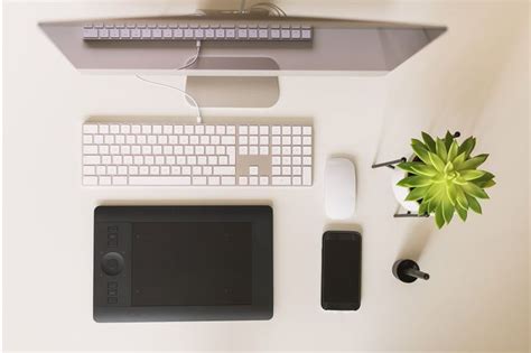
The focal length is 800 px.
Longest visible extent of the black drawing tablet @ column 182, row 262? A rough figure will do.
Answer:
about 0.3 m
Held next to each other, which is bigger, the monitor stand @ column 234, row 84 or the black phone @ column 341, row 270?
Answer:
the monitor stand
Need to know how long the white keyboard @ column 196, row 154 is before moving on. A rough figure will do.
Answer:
about 0.4 m
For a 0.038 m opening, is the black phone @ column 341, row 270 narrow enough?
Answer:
no
